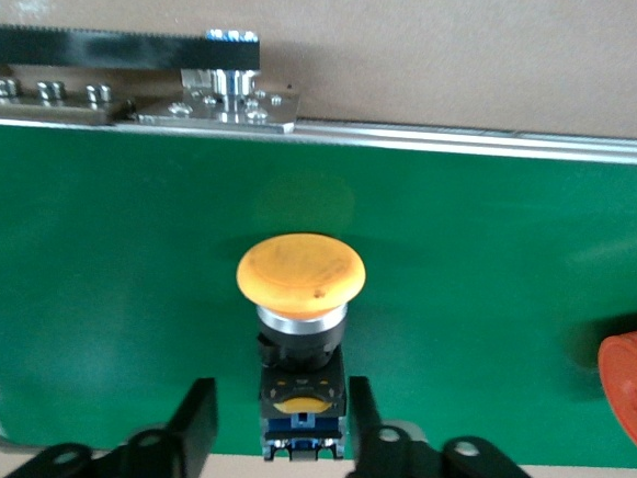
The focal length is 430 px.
the point at (45, 454) camera range (cm) = 11
camera-nearest of the point at (618, 379) and the point at (65, 109) = point at (65, 109)
the point at (123, 391) behind the point at (241, 111) (depth) (cm) = 3
farther one between the point at (365, 439) and the point at (141, 393) = point at (141, 393)
